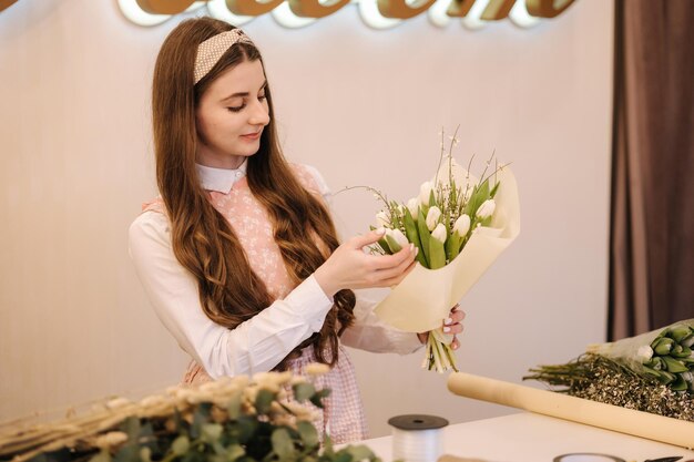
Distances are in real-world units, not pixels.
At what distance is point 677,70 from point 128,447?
11.8 ft

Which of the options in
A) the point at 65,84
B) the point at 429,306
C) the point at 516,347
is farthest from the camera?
the point at 516,347

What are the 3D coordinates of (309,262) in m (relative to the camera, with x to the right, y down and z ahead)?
(-0.09, 0.08, 2.22)

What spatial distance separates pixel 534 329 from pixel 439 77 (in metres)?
1.19

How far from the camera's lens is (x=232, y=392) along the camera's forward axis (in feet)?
3.63

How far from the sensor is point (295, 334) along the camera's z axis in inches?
79.0

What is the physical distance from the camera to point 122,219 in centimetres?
311

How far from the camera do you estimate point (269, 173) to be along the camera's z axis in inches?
91.6

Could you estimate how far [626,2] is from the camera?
396cm

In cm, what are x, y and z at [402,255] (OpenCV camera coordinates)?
(12, 5, 194)

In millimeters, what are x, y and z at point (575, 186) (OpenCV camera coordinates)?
(1018, -197, 4012)

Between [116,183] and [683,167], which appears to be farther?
[683,167]

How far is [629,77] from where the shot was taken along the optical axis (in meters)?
3.99

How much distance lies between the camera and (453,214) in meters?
2.01

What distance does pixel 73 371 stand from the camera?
3066mm

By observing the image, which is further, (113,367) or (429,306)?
(113,367)

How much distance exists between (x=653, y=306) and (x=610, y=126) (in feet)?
2.74

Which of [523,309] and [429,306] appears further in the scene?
[523,309]

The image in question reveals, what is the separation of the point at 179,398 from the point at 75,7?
2.22m

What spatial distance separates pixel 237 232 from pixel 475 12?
1.93m

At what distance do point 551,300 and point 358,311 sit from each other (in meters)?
1.85

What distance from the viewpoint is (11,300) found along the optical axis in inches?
117

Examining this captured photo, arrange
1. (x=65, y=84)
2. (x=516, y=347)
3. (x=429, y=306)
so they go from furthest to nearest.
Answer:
(x=516, y=347)
(x=65, y=84)
(x=429, y=306)
